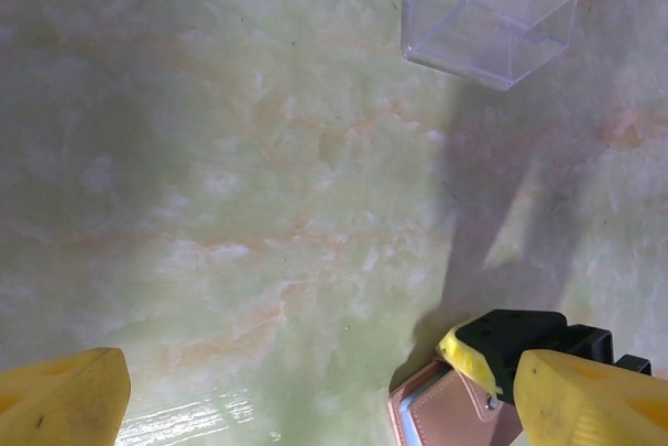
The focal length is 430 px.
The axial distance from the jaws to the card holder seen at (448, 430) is 8.5 centimeters.
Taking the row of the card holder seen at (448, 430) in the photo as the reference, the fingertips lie above it.
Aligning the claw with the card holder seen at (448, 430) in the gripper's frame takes 7.3 centimeters to the right and 15.7 centimeters down.
